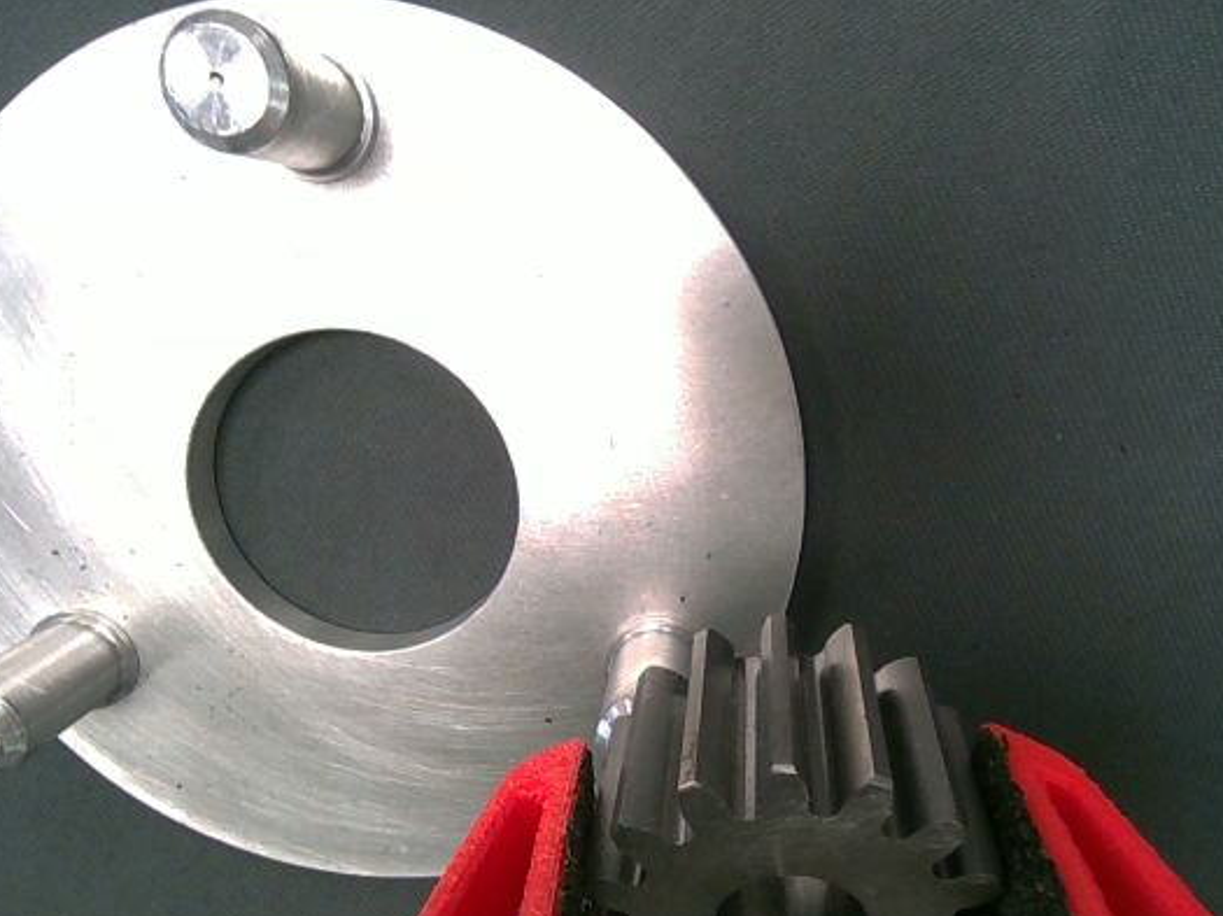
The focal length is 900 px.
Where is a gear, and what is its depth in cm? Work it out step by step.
Position in the image: (797, 842)
Opposite edges: (602, 830), (988, 830)
Size in pixels = 988 − 602 = 386 px
Real size ≈ 3.6 cm
Distance from the camera = focal length × real size / size in pixels = 900 × 3.6 / 386 = 8.4 cm
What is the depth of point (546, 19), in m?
0.122
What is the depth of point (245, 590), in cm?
14.6
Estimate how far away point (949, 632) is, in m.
0.152
